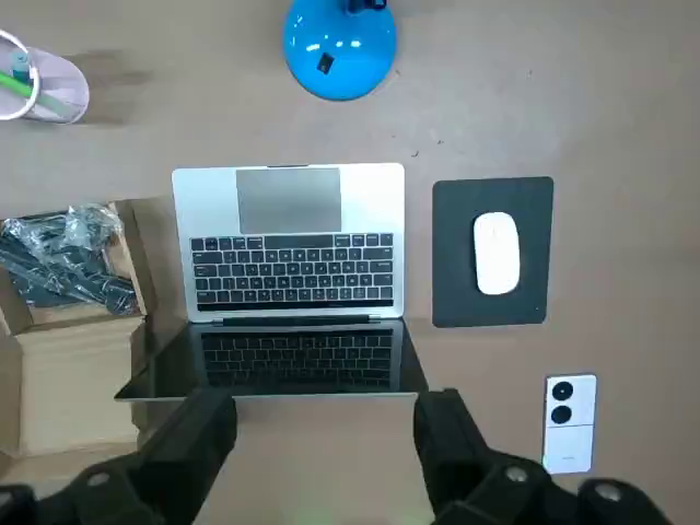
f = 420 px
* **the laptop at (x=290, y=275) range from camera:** 23.1 inches
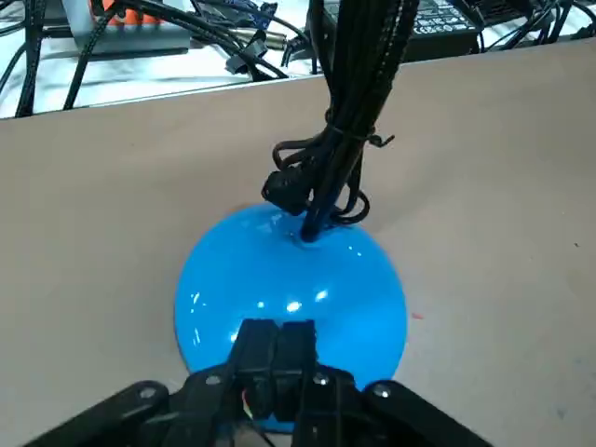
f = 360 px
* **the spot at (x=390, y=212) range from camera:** 10.8 inches
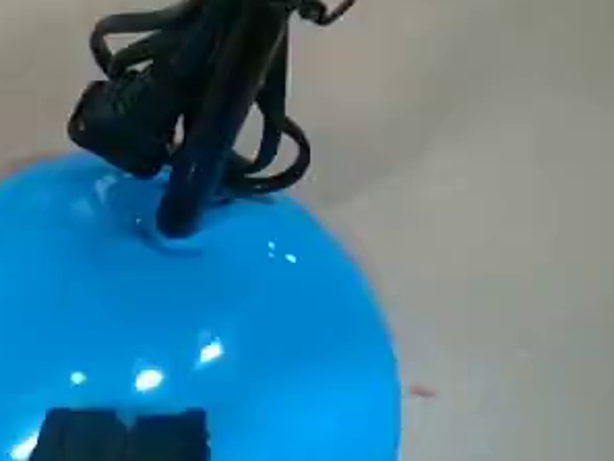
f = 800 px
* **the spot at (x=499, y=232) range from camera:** 11.2 inches
